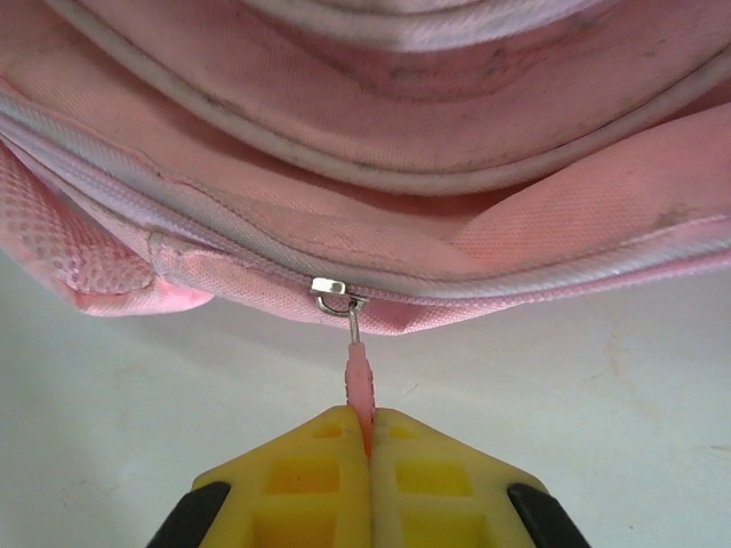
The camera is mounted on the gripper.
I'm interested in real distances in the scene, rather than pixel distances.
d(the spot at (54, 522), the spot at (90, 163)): 20.3 cm.
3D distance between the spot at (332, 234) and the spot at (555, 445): 11.1 cm.
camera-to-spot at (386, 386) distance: 16.7 cm.
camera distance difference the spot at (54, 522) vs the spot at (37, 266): 9.1 cm.
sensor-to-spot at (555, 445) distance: 15.3 cm.
